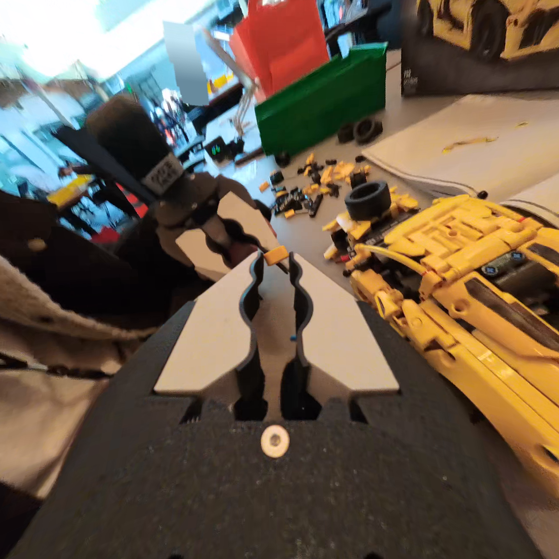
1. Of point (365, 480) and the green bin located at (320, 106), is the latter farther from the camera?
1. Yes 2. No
1
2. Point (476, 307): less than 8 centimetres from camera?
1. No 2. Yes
1
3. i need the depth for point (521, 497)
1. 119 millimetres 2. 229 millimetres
1
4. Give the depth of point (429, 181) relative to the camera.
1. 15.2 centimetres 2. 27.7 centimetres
2
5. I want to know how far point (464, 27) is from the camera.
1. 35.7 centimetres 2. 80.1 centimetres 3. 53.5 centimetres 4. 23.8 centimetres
1
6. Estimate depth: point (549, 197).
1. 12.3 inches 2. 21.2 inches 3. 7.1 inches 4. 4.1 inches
3
